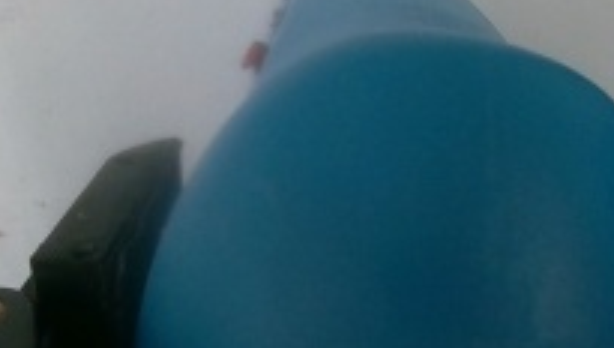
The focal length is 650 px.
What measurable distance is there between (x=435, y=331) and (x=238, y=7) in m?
0.170

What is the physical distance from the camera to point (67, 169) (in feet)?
0.756

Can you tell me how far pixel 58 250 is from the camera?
0.079 m

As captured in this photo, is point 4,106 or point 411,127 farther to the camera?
point 4,106

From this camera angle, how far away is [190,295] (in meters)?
0.068

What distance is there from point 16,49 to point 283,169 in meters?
0.182

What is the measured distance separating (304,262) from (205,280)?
0.037 feet

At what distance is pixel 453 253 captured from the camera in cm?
6.1

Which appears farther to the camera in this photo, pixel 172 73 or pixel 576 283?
pixel 172 73

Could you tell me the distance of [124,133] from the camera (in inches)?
8.89

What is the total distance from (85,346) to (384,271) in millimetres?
41

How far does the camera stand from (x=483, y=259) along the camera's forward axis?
61 mm

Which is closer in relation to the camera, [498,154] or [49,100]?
[498,154]

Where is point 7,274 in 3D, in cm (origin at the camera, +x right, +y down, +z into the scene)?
(-11.4, 3.8, 24.6)

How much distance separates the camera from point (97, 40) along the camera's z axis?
21.4cm

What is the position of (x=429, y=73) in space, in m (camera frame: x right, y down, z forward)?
(0.012, -0.010, 0.065)

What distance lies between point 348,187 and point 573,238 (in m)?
0.022

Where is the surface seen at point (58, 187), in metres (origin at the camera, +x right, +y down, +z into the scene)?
(-0.090, 0.005, 0.233)

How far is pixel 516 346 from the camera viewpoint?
5.9 cm

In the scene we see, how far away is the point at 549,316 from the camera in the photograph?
6.1 cm
